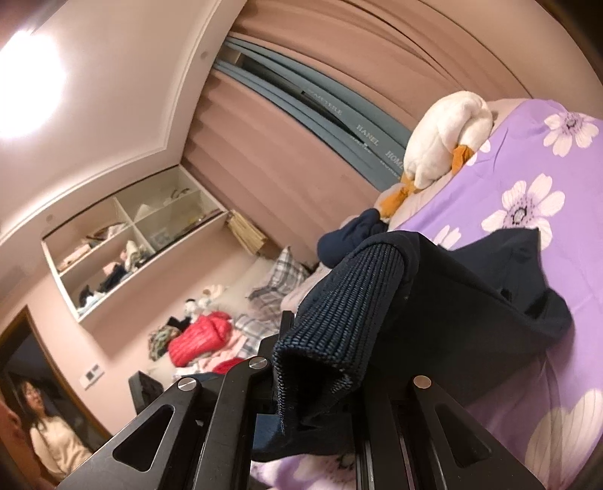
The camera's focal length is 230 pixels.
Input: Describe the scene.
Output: A tilted view of a bedroom shows a dark garment held up by the gripper in front of a purple floral bed cover. Clothes and cushions are piled further back, below a white wall shelf and beside pinkish-brown curtains. A person is visible by a doorway at the lower left.
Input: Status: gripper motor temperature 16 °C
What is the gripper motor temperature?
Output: The gripper motor temperature is 16 °C.
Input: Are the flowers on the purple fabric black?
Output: No, the flowers on the purple fabric are white.
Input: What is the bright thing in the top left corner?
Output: A ceiling light
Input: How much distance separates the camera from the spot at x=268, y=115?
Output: 1.47m.
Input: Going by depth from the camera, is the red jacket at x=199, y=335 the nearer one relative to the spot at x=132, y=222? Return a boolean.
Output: True
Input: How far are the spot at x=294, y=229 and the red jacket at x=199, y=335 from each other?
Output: 1.16m.
